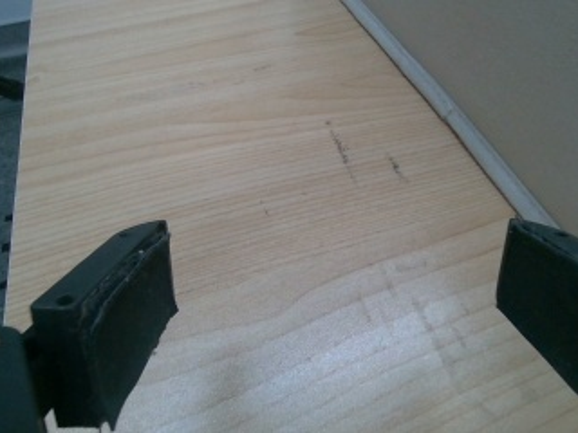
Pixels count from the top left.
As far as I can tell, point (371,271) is 15.5 cm from the camera.
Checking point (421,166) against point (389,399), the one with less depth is point (389,399).
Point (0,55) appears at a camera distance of 123.9 cm.
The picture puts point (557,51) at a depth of 13.5 cm.
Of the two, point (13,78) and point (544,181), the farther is point (13,78).
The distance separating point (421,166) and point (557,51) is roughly 6.7 cm.
